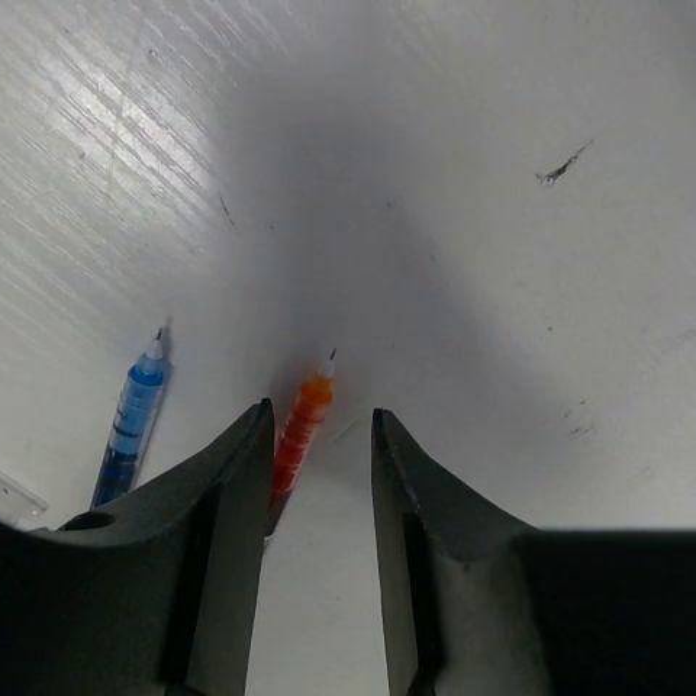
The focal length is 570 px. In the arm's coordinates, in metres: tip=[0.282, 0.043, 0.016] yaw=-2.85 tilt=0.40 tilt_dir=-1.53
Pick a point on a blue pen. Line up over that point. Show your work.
Blue pen: at (142, 390)
Going straight down, the gripper lands at: (322, 411)
Offset right in the image ≈ -0.045 m
Offset up in the image ≈ 0.008 m
Image right, in the arm's axes = (cos(yaw), sin(yaw)) = (cos(-2.85), sin(-2.85)) = (-0.958, -0.287)
Image up, in the arm's axes = (-sin(yaw), cos(yaw)) = (0.287, -0.958)
Move = offset right × image right + offset up × image up = -0.045 × (-0.958, -0.287) + 0.008 × (0.287, -0.958) = (0.045, 0.005) m
Goal = tip + move = (0.282, 0.043) + (0.045, 0.005) = (0.327, 0.048) m
Distance to move = √(0.045² + 0.005²) = 0.045 m
Lined up before the move (within 0.02 m)? 0.045 ≥ 0.02, so no
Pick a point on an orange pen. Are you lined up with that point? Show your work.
Orange pen: at (313, 398)
Going straight down, the gripper lands at: (322, 411)
Offset right in the image ≈ -0.002 m
Offset up in the image ≈ 0.004 m
Image right, in the arm's axes = (cos(yaw), sin(yaw)) = (cos(-2.85), sin(-2.85)) = (-0.958, -0.287)
Image up, in the arm's axes = (-sin(yaw), cos(yaw)) = (0.287, -0.958)
Move = offset right × image right + offset up × image up = -0.002 × (-0.958, -0.287) + 0.004 × (0.287, -0.958) = (0.003, -0.003) m
Goal = tip + move = (0.282, 0.043) + (0.003, -0.003) = (0.285, 0.040) m
Distance to move = √(0.003² + (-0.003)²) = 0.004 m
Lined up (within 0.02 m)? 0.004 < 0.02, so yes
